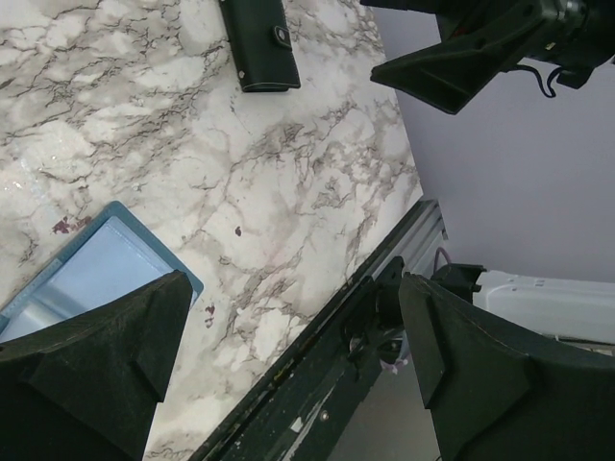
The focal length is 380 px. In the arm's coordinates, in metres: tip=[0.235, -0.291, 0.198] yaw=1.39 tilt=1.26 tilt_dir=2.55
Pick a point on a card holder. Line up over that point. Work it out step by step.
Card holder: pixel (259, 36)
Going straight down, the gripper lands at: (98, 293)
Error right in the picture ≈ 0.115 m
Error up in the picture ≈ 0.260 m
Picture right, in the arm's axes = (cos(yaw), sin(yaw)) = (cos(1.39), sin(1.39)) = (0.180, 0.984)
Picture up, in the arm's axes = (-sin(yaw), cos(yaw)) = (-0.984, 0.180)
Move = error right · picture right + error up · picture up = 0.115 · (0.180, 0.984) + 0.260 · (-0.984, 0.180) = (-0.235, 0.160) m
Target = tip + move = (0.235, -0.291) + (-0.235, 0.160) = (0.000, -0.131) m
Length of the move = √((-0.235)² + 0.160²) = 0.284 m
Already lined up (within 0.02 m)? 0.284 ≥ 0.02, so no
